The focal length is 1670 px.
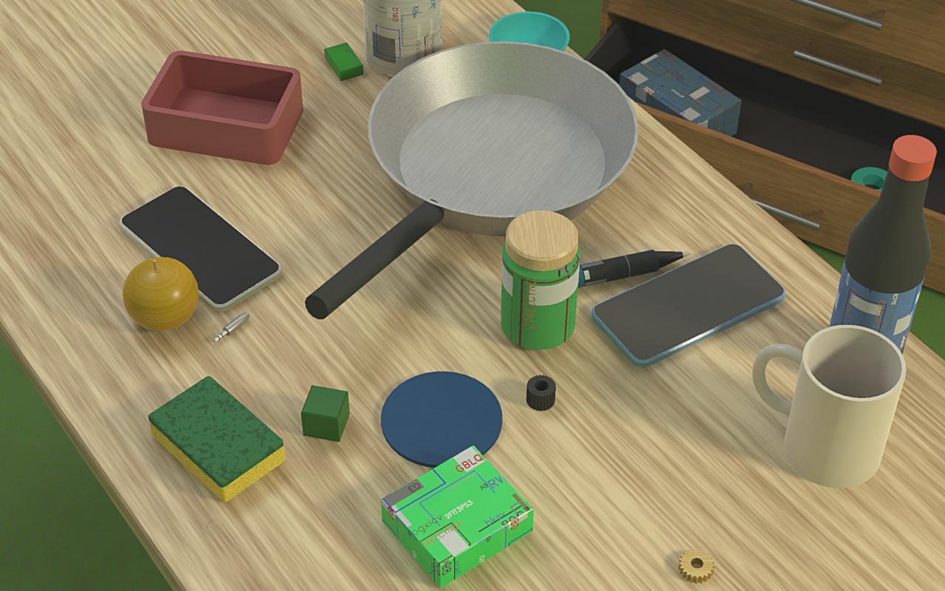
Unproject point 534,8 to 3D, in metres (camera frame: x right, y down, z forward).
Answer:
(0.102, -0.468, 2.731)

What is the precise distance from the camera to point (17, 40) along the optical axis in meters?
1.639

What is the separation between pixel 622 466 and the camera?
1.276 m

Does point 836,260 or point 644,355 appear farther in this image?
point 836,260

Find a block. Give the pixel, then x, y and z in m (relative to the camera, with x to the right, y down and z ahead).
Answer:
(343, 61), at (-0.123, -0.223, 1.598)

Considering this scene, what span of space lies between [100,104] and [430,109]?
1.019ft

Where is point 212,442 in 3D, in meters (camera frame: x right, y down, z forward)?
(-0.196, 0.110, 1.259)

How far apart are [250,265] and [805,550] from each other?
51.6cm

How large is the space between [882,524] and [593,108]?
496 millimetres

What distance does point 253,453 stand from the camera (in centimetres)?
125.2

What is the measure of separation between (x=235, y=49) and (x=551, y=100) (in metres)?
0.316

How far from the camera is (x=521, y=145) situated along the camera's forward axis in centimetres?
152.8

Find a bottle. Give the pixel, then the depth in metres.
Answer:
(889,248), 1.221 metres

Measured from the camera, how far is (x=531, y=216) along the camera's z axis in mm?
1312

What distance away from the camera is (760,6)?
2.247 metres

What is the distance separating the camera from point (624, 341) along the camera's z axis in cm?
135.4

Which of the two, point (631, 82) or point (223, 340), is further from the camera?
point (631, 82)

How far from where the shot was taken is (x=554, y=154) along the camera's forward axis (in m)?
1.519
